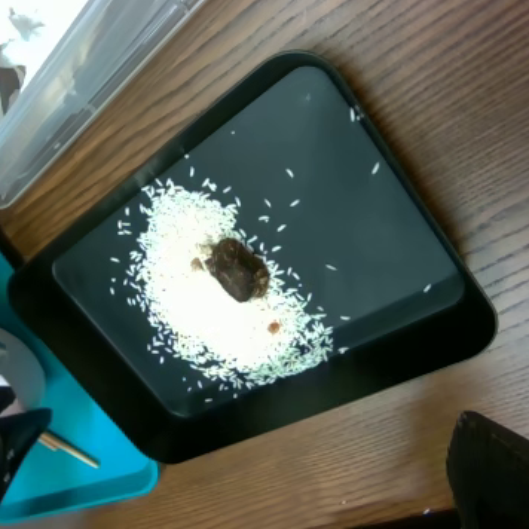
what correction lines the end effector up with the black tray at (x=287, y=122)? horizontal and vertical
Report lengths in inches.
Right: 1.5 inches, then up: 1.1 inches
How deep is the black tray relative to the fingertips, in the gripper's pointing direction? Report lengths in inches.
~8.1 inches
